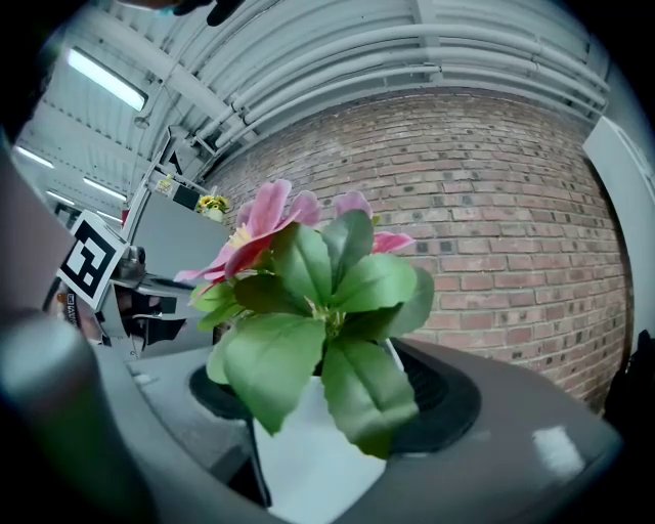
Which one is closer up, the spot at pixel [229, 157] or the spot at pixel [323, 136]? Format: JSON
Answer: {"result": "spot at pixel [323, 136]"}
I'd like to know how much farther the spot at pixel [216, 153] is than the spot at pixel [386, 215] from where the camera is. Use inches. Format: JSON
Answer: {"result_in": 28.0}
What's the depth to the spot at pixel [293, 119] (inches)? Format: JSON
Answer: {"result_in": 42.4}
